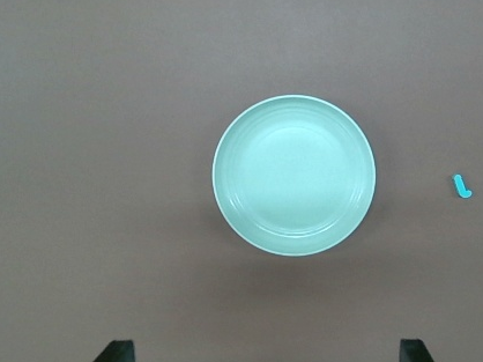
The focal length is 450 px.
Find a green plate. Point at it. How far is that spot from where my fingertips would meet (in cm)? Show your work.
Where the fingertips would meet: at (269, 349), depth: about 16.4 cm
Green plate: at (295, 165), depth: about 56.2 cm
Ahead = object depth - fingertip depth = 56.2 - 16.4 = 39.8 cm
Right of the fingertips: about 0.8 cm
Down from the fingertips: about -7.9 cm
Straight-line distance = sqrt(ahead^2 + right^2 + down^2) = sqrt(39.8^2 + 0.8^2 + (-7.9)^2) = 40.6 cm
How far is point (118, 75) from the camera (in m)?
0.55
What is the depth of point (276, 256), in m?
0.59
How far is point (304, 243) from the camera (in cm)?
56.4
